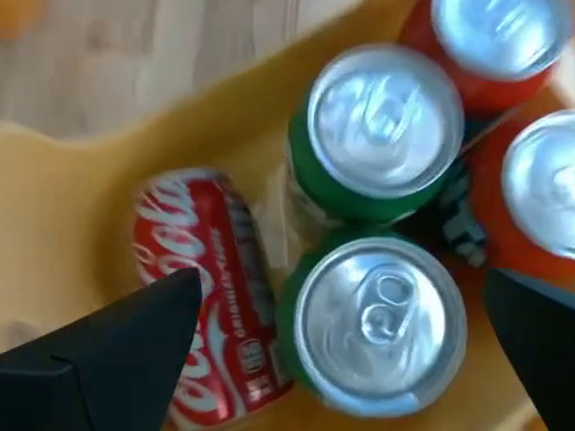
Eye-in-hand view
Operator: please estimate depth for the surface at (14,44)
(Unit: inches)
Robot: 11.0 inches
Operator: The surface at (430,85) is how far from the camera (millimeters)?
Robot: 139 millimeters
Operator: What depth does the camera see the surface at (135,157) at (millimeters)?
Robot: 212 millimeters
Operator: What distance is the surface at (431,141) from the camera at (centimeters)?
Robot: 13.6 centimeters
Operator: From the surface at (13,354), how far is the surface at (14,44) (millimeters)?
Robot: 297 millimeters
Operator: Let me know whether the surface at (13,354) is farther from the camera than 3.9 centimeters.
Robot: Yes
